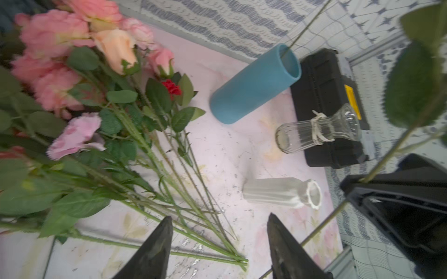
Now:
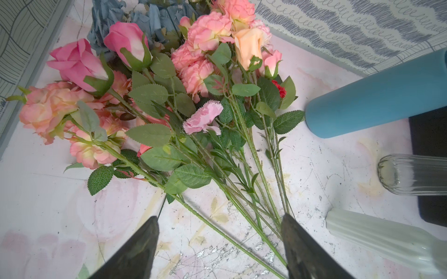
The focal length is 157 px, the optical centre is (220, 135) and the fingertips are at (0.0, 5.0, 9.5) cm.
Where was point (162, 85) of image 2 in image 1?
out of view
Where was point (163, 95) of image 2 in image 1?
[2, 120]
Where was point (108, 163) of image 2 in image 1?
out of view
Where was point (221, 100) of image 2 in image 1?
[100, 111]
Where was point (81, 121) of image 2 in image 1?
out of view
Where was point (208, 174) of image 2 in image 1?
[100, 196]
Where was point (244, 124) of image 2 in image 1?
[136, 130]
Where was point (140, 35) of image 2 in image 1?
out of view
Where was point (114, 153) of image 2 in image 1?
out of view
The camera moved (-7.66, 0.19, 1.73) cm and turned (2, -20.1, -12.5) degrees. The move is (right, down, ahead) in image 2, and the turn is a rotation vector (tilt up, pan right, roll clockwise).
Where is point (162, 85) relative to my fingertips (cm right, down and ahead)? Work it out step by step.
In image 1: out of view, so can't triangulate
Estimated depth ≈ 23.3 cm
Right of the camera ≈ -8.5 cm
Down from the camera ≈ -7.0 cm
From the fingertips = (right, down, depth) - fingertips = (-8.5, -7.0, 23.3) - (0.0, 5.0, 9.5) = (-8.5, -12.0, 13.8) cm
Between the fingers? no
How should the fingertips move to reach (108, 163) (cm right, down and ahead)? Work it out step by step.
In image 1: out of view, so can't triangulate
Estimated depth ≈ 23.1 cm
Right of the camera ≈ -16.5 cm
Down from the camera ≈ 3.9 cm
From the fingertips = (right, down, depth) - fingertips = (-16.5, 3.9, 23.1) - (0.0, 5.0, 9.5) = (-16.5, -1.1, 13.6) cm
Between the fingers? no
